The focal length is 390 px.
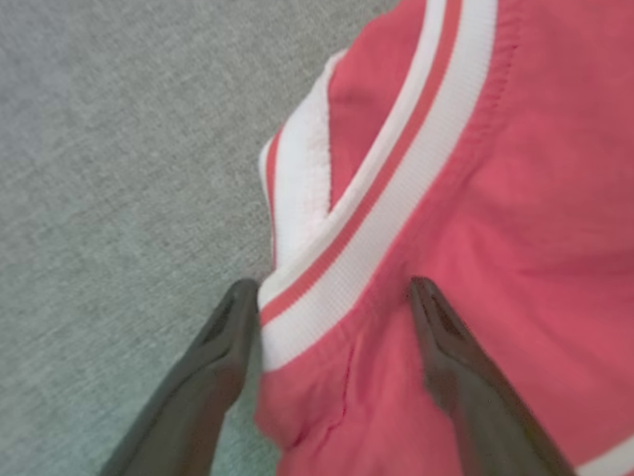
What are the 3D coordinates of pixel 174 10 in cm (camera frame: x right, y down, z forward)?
(-4.3, -6.8, 12.1)

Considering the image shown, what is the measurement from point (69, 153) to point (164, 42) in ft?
0.138

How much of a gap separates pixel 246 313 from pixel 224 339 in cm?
1.0

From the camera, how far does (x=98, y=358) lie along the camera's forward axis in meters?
0.097

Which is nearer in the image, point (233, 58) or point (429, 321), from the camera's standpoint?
point (429, 321)

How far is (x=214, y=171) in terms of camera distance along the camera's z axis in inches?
4.33

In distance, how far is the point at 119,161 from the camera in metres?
0.108

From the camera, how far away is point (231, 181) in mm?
110

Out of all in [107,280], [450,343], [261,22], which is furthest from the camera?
[261,22]

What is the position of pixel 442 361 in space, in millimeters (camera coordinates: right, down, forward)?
(25, 25, 77)

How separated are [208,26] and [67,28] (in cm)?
4.1

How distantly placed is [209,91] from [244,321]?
68mm

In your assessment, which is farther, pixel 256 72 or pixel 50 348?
pixel 256 72

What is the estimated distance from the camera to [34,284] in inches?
3.93

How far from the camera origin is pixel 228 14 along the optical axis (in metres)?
0.122

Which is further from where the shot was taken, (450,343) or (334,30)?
(334,30)

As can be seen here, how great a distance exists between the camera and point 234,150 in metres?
0.112

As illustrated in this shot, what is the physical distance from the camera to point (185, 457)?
6.1cm

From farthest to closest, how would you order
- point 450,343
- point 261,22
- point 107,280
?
point 261,22 > point 107,280 > point 450,343

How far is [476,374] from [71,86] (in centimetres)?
12.8

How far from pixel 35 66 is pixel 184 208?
0.061 meters

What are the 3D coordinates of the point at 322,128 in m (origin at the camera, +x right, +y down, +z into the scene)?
(0.002, -0.029, 0.105)

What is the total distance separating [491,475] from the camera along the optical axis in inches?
2.33
